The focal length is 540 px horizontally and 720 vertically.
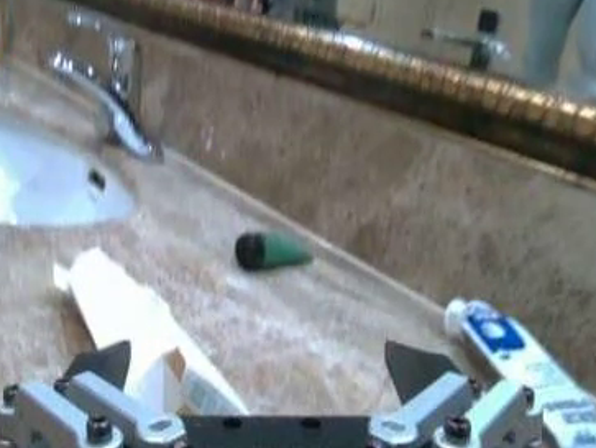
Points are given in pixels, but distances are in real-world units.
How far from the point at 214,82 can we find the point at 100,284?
46.0 centimetres

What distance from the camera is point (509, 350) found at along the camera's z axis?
437 millimetres

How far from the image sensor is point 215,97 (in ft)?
2.427

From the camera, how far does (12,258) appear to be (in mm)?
374

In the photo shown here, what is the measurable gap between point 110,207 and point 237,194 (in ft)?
0.626

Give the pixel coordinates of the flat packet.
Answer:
[137,319]

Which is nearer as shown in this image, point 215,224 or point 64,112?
point 215,224

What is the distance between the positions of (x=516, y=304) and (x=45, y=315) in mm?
404

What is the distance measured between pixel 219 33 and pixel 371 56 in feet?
0.812

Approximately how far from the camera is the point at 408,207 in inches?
22.66

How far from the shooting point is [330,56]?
0.613 metres

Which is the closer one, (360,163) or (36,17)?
(360,163)

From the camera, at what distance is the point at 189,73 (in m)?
0.772

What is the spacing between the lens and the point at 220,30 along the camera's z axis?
0.724 metres

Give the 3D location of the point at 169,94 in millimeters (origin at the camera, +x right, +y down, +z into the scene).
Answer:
(-199, -150, 799)

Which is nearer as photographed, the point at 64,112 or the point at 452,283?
the point at 452,283

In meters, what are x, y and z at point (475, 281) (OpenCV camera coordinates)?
(0.166, 0.040, 0.537)

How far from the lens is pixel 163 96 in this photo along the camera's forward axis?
811 mm
